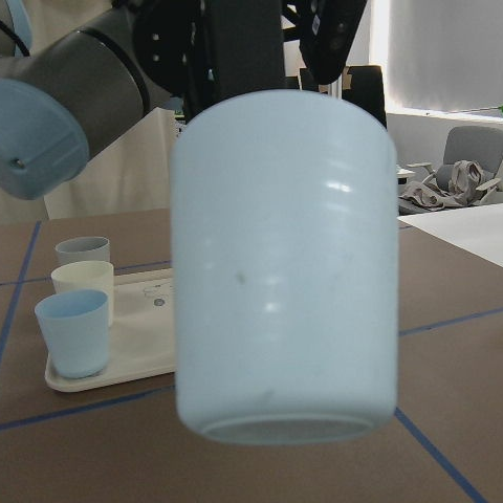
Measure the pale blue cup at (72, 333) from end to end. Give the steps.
True size ≈ 10.2 cm
Edge pixels: (70, 291), (76, 378)
Size in the image = √((76 − 70)² + (378 − 291)²) = 87 px
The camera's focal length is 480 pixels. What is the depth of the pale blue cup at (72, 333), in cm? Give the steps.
Depth = focal length × true size / size in the image = 480 × 10.2 / 87 = 56.3 cm
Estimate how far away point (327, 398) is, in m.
0.138
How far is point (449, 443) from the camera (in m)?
0.458
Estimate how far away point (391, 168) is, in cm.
17.8
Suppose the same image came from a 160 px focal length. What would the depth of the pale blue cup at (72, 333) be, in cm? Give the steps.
Depth = focal length × true size / size in the image = 160 × 10.2 / 87 = 18.8 cm
